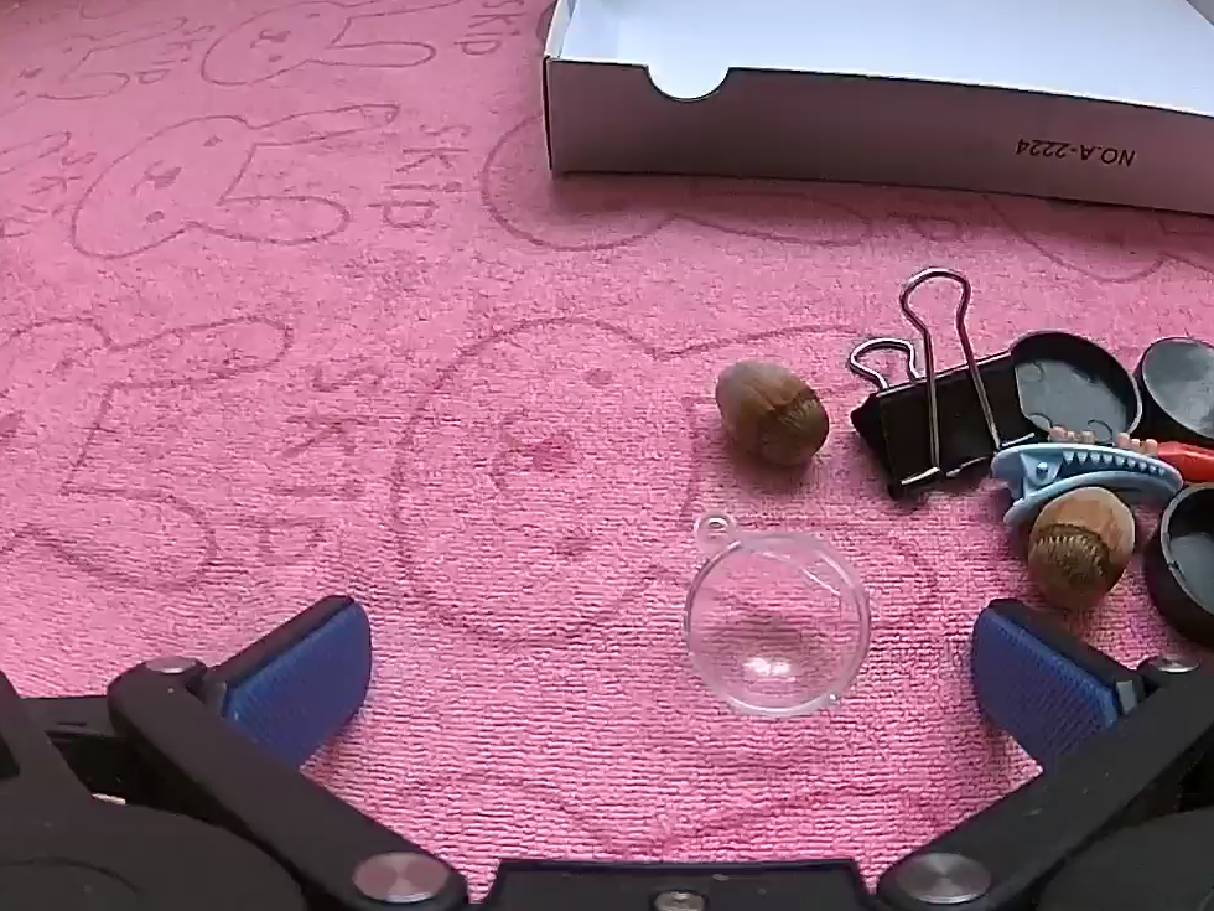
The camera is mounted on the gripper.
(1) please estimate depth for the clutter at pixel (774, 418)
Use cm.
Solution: Depth: 17.4 centimeters.
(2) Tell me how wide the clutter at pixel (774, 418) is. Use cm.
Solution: 2.3 centimeters or so.
